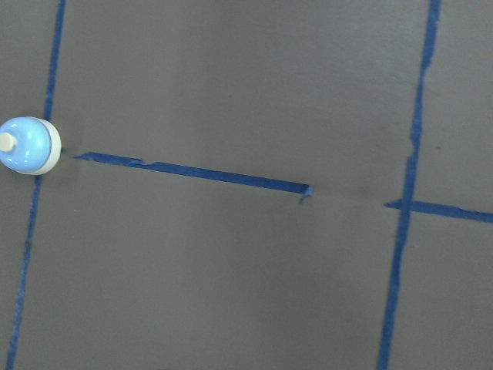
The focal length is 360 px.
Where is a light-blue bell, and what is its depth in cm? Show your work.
Pixel: (29, 139)
Endpoints: (30, 117), (30, 174)
Size in the image = 174 - 117 = 57 px
True size ~ 6.1 cm
Depth = focal length * true size / size in the image = 360 * 6.1 / 57 = 38.5 cm
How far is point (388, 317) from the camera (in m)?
0.34
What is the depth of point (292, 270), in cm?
35.5
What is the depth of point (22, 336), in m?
0.41
